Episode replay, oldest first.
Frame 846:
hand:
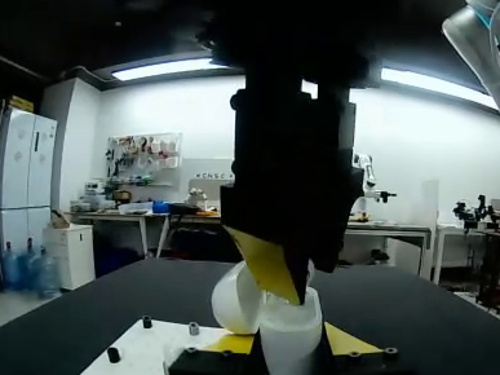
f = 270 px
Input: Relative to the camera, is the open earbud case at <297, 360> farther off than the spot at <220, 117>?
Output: no
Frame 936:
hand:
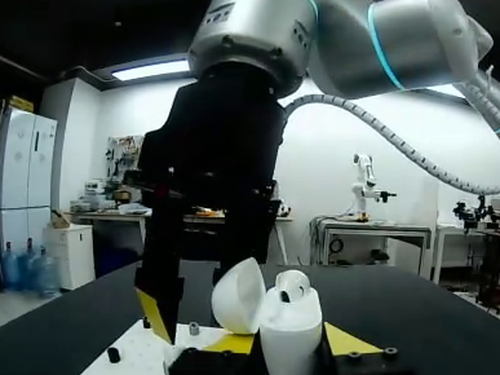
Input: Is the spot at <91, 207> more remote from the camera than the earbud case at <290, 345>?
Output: yes
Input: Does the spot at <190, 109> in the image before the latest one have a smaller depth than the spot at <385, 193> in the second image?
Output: no
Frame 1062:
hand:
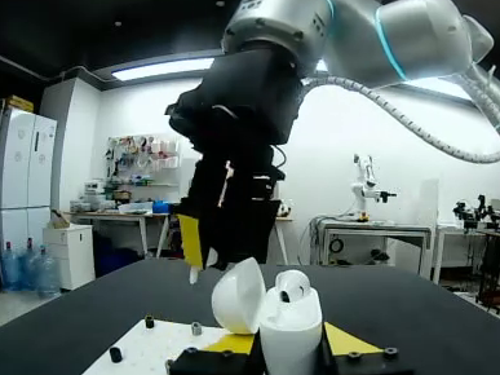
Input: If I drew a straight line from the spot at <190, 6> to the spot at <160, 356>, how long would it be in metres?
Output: about 3.53 metres
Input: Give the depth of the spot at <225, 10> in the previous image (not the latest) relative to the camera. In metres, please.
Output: about 0.17 metres
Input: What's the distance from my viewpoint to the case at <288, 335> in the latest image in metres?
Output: about 0.10 metres
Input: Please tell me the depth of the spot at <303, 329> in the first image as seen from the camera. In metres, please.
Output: about 0.10 metres
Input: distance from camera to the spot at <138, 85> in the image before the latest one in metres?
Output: about 3.51 metres
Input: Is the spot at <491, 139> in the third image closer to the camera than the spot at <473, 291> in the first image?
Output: no
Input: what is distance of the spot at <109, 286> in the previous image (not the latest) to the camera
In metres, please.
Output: about 0.43 metres
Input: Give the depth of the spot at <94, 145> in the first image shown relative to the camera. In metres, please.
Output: about 3.51 metres
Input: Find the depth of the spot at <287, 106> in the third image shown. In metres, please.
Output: about 0.22 metres
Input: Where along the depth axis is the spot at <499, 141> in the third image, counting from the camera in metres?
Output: about 2.69 metres
